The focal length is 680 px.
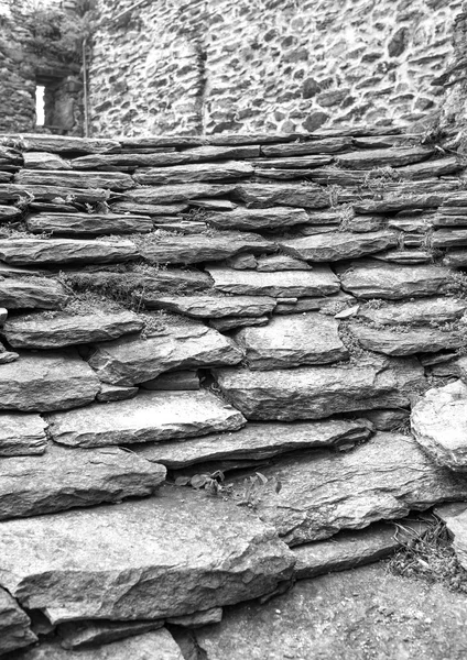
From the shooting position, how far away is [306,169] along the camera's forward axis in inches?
229

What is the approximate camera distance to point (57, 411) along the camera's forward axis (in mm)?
3408

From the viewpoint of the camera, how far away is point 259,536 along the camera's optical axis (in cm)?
308

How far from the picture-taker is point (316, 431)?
3709 mm

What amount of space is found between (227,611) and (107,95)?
10.4m

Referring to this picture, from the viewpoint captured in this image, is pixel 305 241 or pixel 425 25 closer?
pixel 305 241

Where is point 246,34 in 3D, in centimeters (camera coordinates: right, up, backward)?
(17, 393, -904)

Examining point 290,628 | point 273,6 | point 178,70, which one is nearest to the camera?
point 290,628

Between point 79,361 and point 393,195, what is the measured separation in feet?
9.91

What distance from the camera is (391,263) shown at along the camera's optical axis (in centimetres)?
492

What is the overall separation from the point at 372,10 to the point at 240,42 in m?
2.34

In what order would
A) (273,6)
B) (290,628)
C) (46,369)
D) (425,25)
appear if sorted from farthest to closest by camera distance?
(273,6) → (425,25) → (46,369) → (290,628)

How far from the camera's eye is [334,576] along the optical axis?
326 centimetres

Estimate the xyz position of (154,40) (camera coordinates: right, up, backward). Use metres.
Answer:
(-1.24, 4.58, -10.72)

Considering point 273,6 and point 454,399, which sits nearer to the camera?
point 454,399

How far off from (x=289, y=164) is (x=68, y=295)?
2629mm

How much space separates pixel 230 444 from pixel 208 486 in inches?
9.8

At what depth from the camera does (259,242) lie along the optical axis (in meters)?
4.93

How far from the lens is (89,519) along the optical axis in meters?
2.98

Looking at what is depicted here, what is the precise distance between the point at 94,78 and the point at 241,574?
35.7ft

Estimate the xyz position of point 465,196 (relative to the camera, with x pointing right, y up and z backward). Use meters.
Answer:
(1.74, 1.00, -5.09)

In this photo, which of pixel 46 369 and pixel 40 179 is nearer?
pixel 46 369

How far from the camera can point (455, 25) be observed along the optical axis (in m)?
6.30
